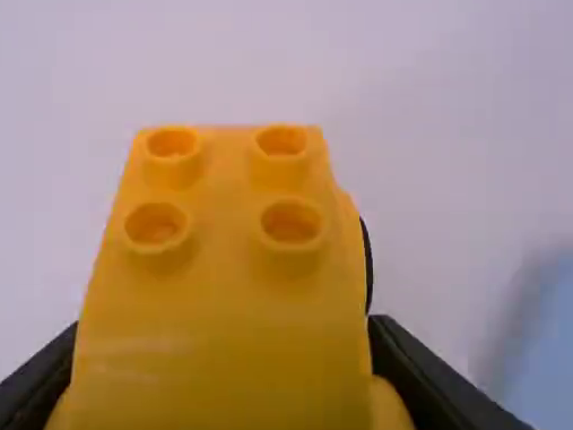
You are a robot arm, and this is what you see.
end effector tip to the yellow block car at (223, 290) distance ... 0.038 m.
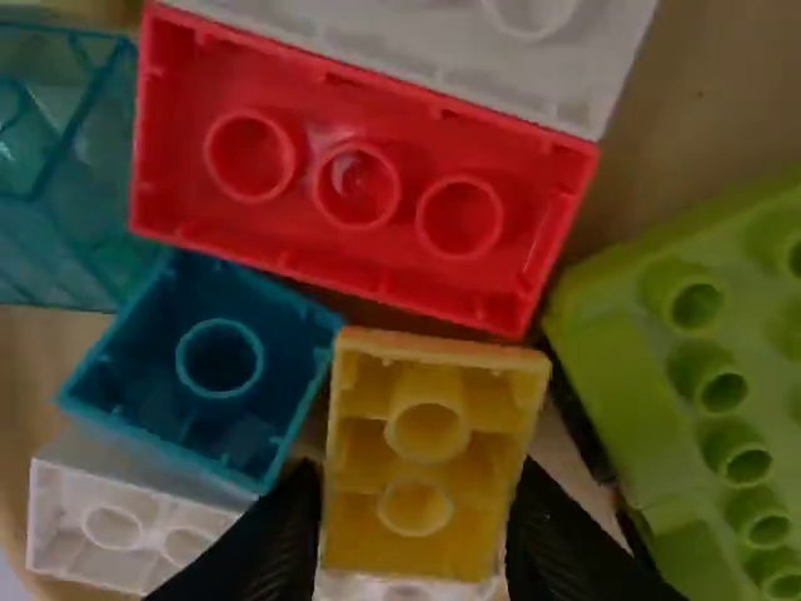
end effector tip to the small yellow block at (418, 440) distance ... 0.017 m.
